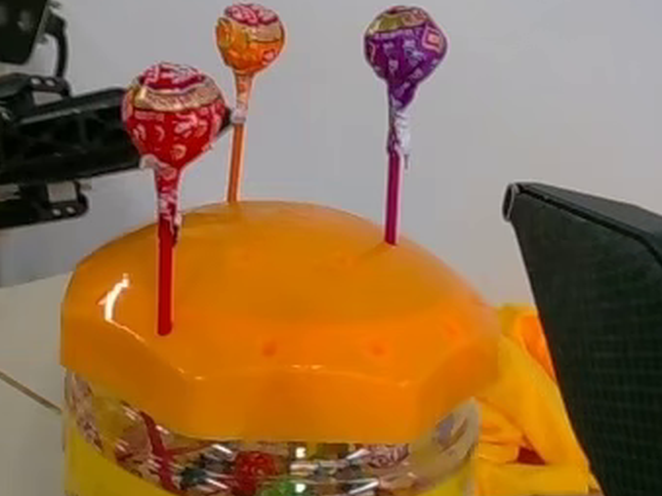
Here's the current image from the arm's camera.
Query: Depth check: is the point at <30, 108> in front of the point at <159, 293> from the camera's point of view? Reply YES or NO.
Result: NO
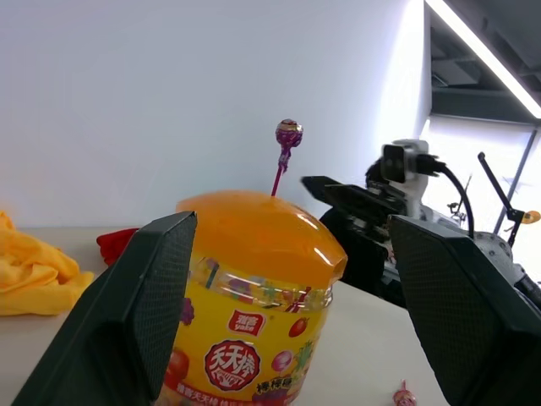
Query: Depth check: is the point at <411, 148> in front of the point at <457, 246> from the camera's point of view? Reply YES or NO.
Result: NO
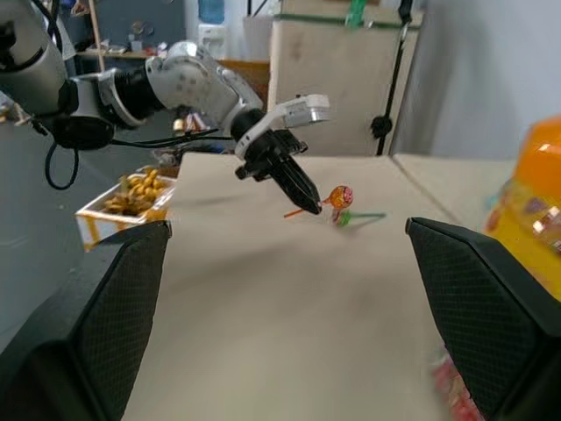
Query: Depth check: is the point at <413, 39> in front of the point at <487, 309> from the camera's point of view? Reply YES or NO.
Result: NO
